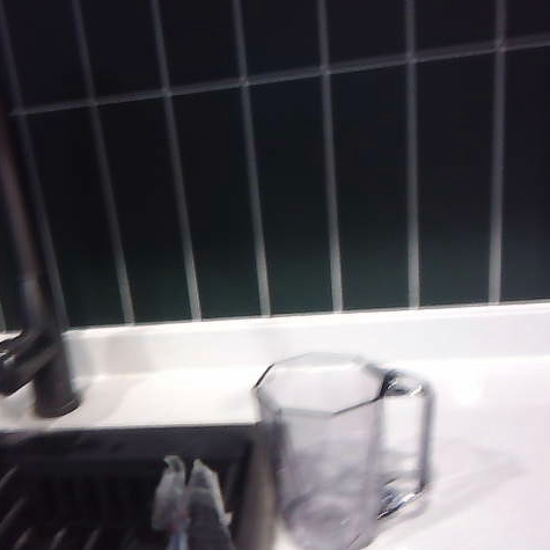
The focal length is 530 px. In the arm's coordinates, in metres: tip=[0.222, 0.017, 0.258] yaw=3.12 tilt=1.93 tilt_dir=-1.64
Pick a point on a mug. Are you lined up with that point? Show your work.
Mug: at (334, 453)
Going straight down, the gripper lands: below the image
Error right in the image ≈ 0.048 m
Error up in the image ≈ 0.186 m
Image right, in the arm's axes = (cos(yaw), sin(yaw)) = (cos(3.12), sin(3.12)) = (-1.000, 0.022)
Image up, in the arm's axes = (-sin(yaw), cos(yaw)) = (-0.022, -1.000)
Move = error right × image right + error up × image up = 0.048 × (-1.000, 0.022) + 0.186 × (-0.022, -1.000) = (-0.052, -0.185) m
New position = tip + move = (0.222, 0.017) + (-0.052, -0.185) = (0.170, -0.168) m
Distance to move = √((-0.052)² + (-0.185)²) = 0.192 m
Lined up (within 0.02 m)? 0.192 ≥ 0.02, so no
